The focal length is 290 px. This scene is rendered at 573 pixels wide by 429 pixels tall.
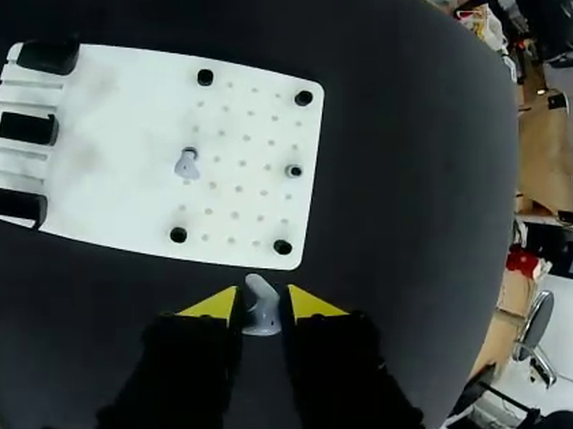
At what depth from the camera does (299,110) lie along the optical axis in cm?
22.4

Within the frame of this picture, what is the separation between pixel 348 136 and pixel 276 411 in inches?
11.38

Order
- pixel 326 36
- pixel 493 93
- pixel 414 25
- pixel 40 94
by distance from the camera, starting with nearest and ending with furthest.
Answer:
pixel 40 94 < pixel 326 36 < pixel 414 25 < pixel 493 93

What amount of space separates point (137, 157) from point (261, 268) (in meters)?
0.131

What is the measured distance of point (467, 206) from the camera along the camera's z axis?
0.309 metres

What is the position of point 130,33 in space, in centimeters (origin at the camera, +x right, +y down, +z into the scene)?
(-12.9, -14.7, 17.7)

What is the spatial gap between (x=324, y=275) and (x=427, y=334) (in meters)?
0.185

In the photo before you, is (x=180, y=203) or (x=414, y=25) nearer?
(x=180, y=203)

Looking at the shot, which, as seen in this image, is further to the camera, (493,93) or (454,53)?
(493,93)

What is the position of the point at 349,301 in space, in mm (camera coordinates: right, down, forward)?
(61, 84, 264)

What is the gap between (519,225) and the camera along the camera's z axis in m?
1.276

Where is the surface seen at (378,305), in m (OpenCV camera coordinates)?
(0.094, 0.095, 0.276)

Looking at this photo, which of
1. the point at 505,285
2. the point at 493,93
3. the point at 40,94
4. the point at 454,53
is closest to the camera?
the point at 40,94

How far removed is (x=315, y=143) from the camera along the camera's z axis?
231mm

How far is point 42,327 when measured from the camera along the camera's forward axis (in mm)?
178

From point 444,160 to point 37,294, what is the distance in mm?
430

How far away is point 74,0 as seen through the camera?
0.152m

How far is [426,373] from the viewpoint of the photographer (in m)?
0.325

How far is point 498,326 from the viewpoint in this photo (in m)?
1.604

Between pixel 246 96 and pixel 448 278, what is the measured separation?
0.305 m

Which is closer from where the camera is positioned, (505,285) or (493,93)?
(493,93)

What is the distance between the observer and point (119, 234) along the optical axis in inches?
7.53

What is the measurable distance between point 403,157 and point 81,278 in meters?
0.313
